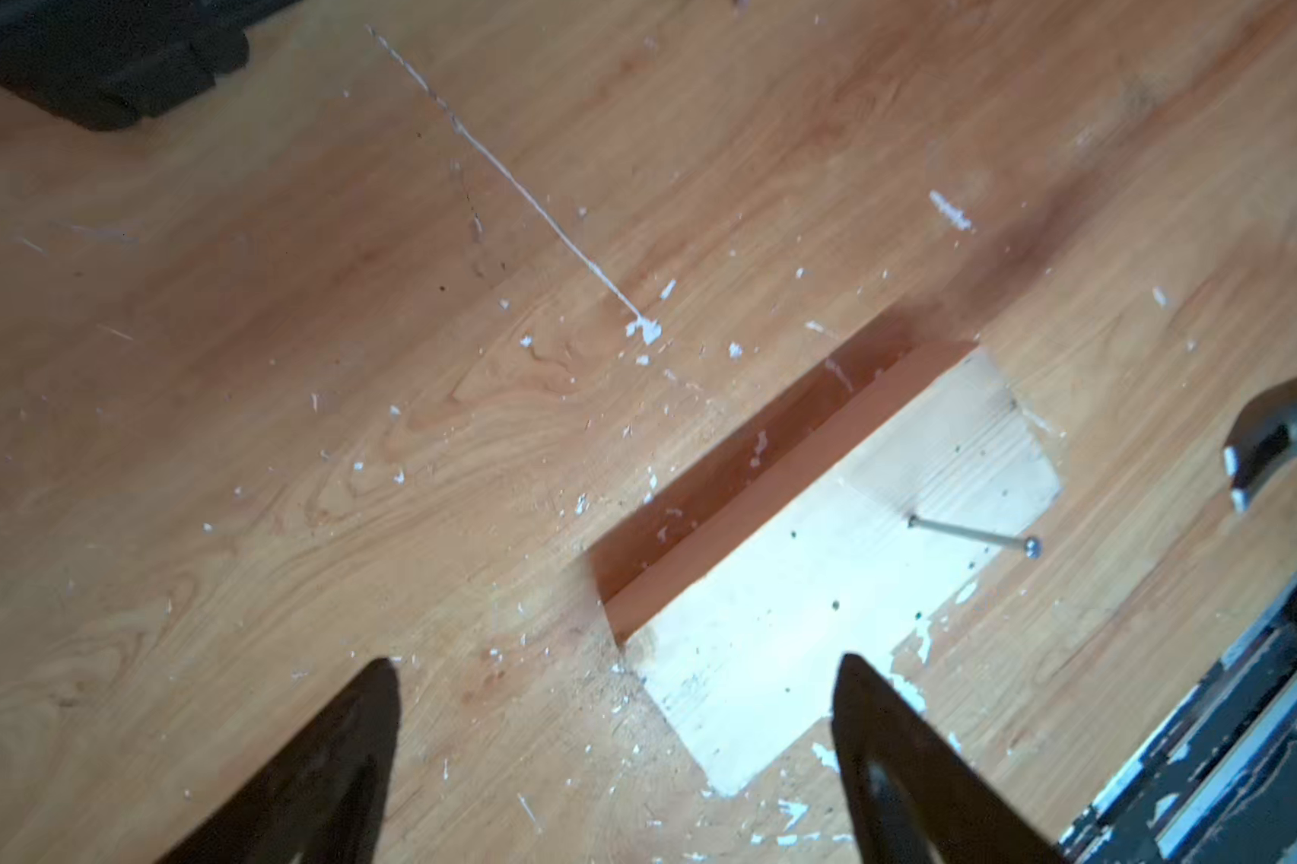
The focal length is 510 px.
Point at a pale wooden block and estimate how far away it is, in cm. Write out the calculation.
Location: (732, 627)
Opposite edges: (661, 710), (1019, 411)
Size in the image = √((1019 − 661)² + (710 − 411)²) = 466 px
True size ≈ 20.0 cm
Depth = focal length × true size / size in the image = 510 × 20.0 / 466 = 21.9 cm
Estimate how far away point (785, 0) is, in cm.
25.7
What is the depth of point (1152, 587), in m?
0.29
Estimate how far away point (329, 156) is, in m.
0.22
